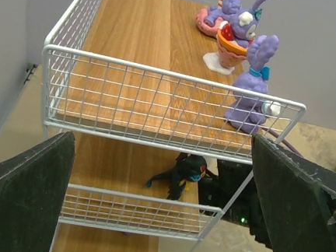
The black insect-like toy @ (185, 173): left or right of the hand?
right
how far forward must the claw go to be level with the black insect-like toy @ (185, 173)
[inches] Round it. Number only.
4
